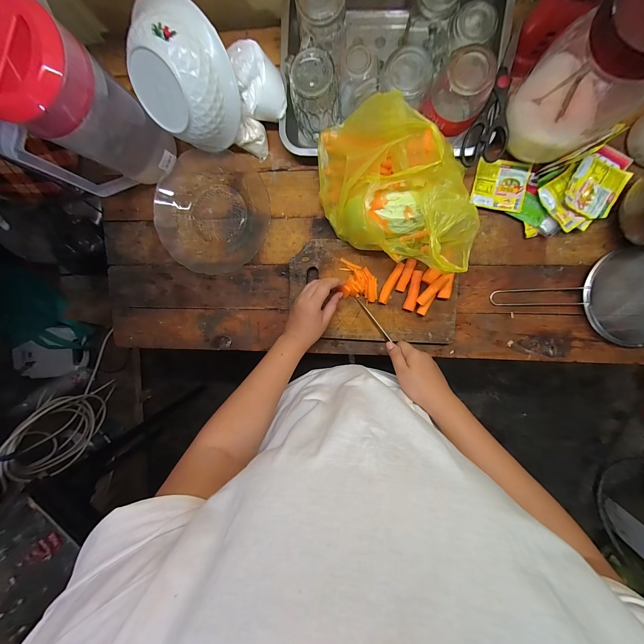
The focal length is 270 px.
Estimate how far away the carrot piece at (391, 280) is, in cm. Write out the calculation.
Endpoints: (400, 262), (380, 303)
Actual size ≈ 8.2 cm
Apparent size = √((400 − 380)² + (303 − 262)²) = 46 px
Distance from the camera = focal length × actual size / apparent size = 270 × 8.2 / 46 = 48.1 cm
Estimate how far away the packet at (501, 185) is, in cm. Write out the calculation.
Endpoints: (474, 179), (526, 191)
Actual size ≈ 8.9 cm
Apparent size = √((526 − 474)² + (191 − 179)²) = 53 px
Distance from the camera = focal length × actual size / apparent size = 270 × 8.9 / 53 = 45.3 cm
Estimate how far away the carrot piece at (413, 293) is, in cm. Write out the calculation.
Endpoints: (419, 270), (407, 311)
Actual size ≈ 7.6 cm
Apparent size = √((419 − 407)² + (311 − 270)²) = 43 px
Distance from the camera = focal length × actual size / apparent size = 270 × 7.6 / 43 = 47.7 cm
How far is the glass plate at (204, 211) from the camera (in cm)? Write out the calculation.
Endpoints: (210, 152), (210, 275)
Actual size ≈ 22.8 cm
Apparent size = 275 − 152 = 123 px
Distance from the camera = focal length × actual size / apparent size = 270 × 22.8 / 123 = 50.0 cm
